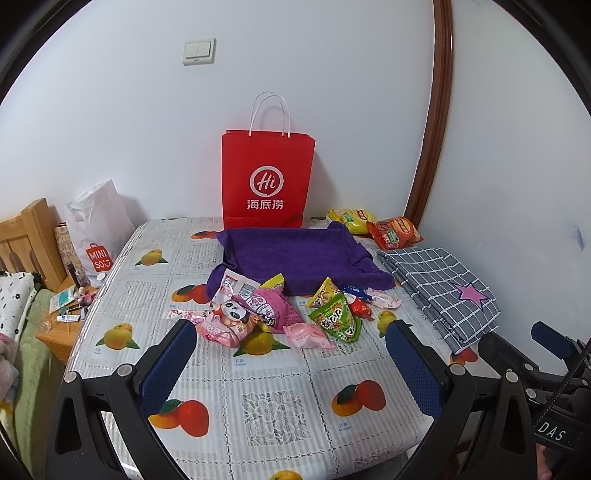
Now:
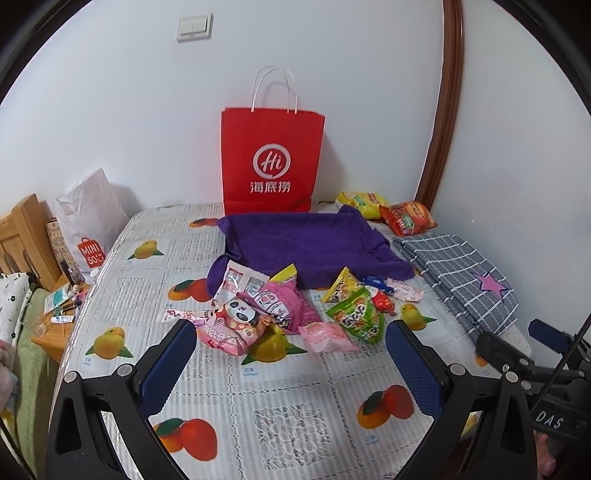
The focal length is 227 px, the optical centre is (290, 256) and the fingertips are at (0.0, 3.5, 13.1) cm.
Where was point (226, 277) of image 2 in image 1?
[223, 283]
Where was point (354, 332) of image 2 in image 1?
[332, 333]
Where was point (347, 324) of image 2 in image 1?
[326, 325]
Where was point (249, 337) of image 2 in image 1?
[240, 332]
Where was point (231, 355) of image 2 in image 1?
[224, 347]
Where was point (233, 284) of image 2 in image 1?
[229, 289]
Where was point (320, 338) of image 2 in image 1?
[301, 335]
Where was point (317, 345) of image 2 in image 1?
[298, 341]
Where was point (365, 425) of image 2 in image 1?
[338, 413]
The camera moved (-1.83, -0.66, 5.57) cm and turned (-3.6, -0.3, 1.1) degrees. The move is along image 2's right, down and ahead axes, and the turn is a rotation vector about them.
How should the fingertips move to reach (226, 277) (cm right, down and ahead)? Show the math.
Same point in image 1: (223, 283)
Lens distortion: small
With the camera's turn undone = (223, 283) rotated by (3.6, 0.3, -1.1) degrees = (225, 270)
Shift in y = 270 - 277 = -7 px, too small to triangulate
Estimated depth: about 33.2 cm
Right of the camera: about -9.6 cm
Down from the camera: about 3.2 cm
Offset = (right, down, depth) - fingertips = (-9.6, 3.2, 33.2) - (0.0, 3.5, 13.1) = (-9.6, -0.3, 20.1) cm
Between the fingers? no
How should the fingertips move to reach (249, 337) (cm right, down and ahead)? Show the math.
Same point in image 1: (240, 332)
Lens distortion: too large to triangulate
Estimated depth: about 26.6 cm
Right of the camera: about -5.2 cm
Down from the camera: about 10.0 cm
Offset = (right, down, depth) - fingertips = (-5.2, 10.0, 26.6) - (0.0, 3.5, 13.1) = (-5.2, 6.5, 13.5) cm
Between the fingers? no
